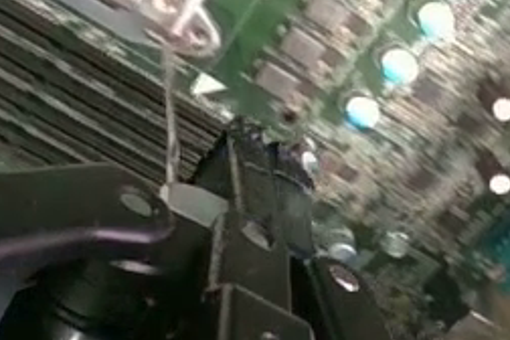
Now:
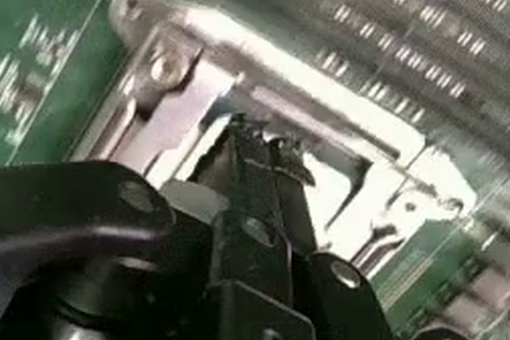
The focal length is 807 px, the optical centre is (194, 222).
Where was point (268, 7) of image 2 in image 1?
out of view
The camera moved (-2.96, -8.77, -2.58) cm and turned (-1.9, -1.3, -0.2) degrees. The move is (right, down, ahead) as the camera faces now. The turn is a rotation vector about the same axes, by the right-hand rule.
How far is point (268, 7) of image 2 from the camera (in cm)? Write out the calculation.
Match in image 1: out of view, so can't triangulate
Estimated depth ≈ 17.5 cm
